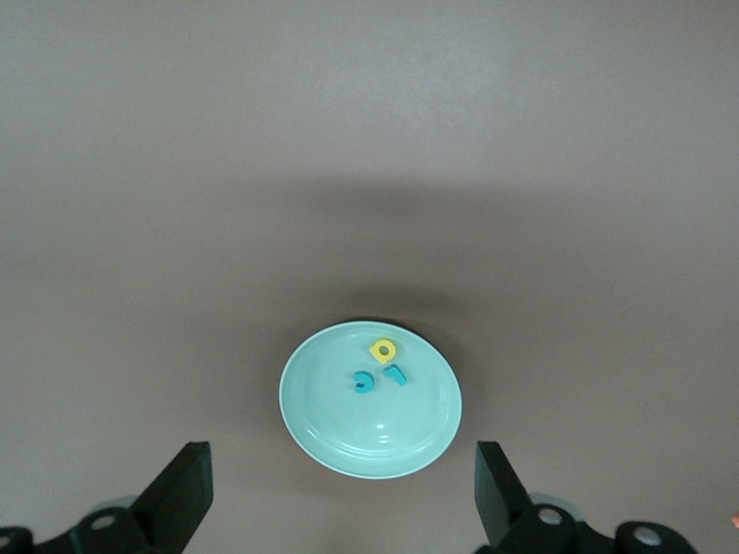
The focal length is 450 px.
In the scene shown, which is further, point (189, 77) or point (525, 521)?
point (189, 77)

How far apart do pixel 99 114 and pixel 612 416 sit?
61.7cm

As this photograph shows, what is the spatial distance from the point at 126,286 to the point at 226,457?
242 mm

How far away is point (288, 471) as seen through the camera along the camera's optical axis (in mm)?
556

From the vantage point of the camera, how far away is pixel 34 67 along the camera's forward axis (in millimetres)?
427

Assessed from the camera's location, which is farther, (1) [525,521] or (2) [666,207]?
(2) [666,207]

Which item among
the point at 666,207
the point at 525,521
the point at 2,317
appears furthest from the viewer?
the point at 2,317

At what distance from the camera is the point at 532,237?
43.2 cm

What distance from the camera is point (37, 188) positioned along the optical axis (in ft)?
1.534

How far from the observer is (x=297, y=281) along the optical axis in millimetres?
472

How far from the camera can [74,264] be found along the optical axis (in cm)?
49.3

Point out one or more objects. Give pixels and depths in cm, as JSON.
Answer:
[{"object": "green plate", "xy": [335, 428], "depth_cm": 51.9}]

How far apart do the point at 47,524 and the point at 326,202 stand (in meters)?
0.622

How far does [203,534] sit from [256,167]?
1.652 ft

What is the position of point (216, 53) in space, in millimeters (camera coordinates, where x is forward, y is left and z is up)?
(407, 143, 209)

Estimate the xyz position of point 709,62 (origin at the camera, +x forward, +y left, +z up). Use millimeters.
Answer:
(371, -281, 183)

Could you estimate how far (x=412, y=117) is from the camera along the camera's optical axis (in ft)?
1.338

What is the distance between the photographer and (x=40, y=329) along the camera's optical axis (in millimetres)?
524
